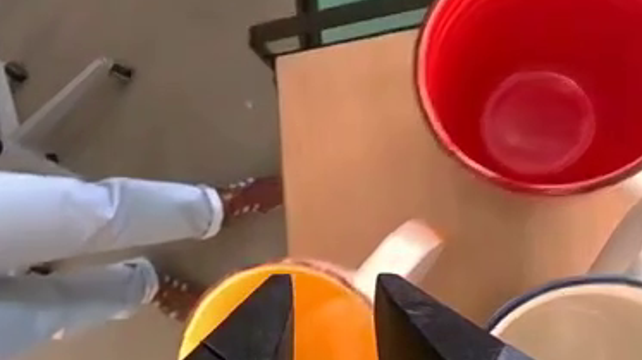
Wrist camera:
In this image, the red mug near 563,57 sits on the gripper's right.
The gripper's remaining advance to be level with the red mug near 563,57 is 156 millimetres.
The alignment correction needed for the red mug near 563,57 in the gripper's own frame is 108 millimetres right and 33 millimetres up.
